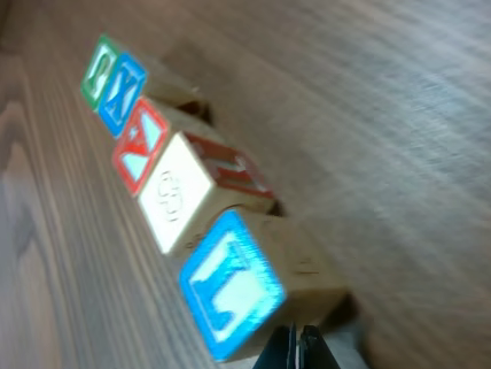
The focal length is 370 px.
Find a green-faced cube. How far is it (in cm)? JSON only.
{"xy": [95, 79], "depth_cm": 17.2}
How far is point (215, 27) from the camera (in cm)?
17.0
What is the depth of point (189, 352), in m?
0.149
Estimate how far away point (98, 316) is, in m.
0.201
